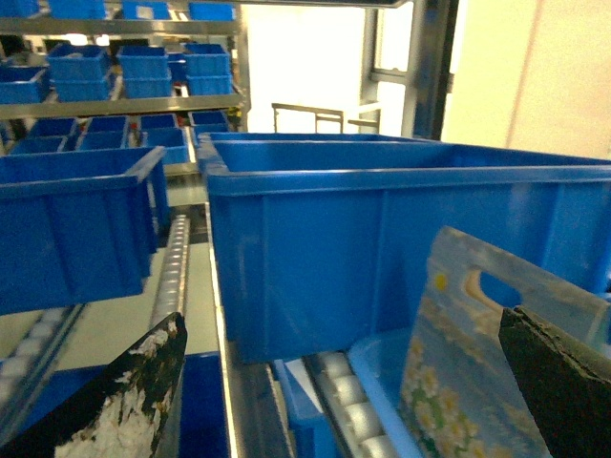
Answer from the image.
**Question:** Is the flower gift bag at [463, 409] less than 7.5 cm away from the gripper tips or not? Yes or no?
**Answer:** No

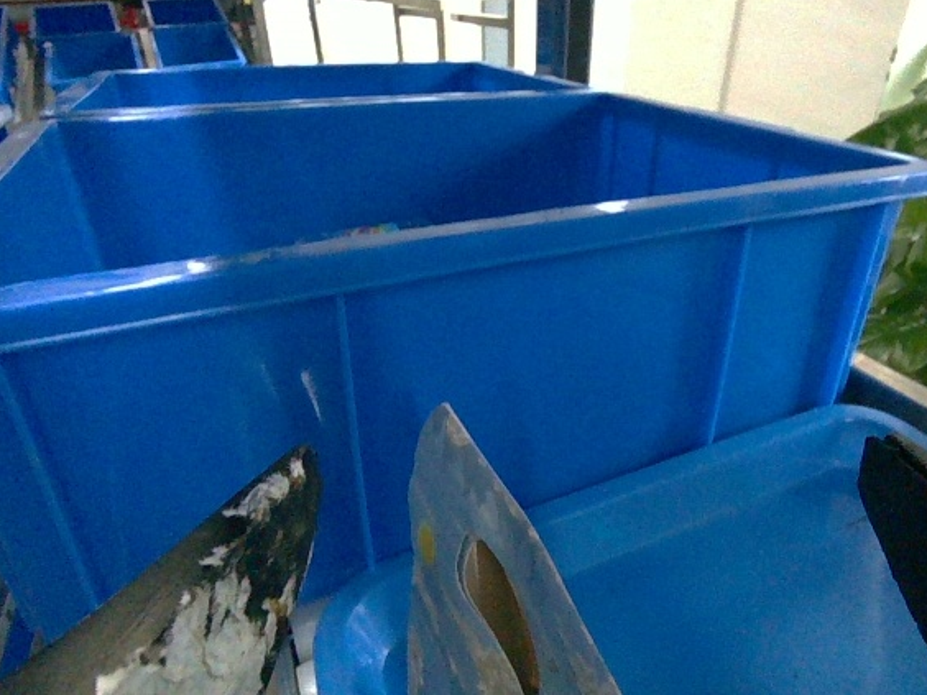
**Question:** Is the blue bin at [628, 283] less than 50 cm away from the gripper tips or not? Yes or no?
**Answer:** Yes

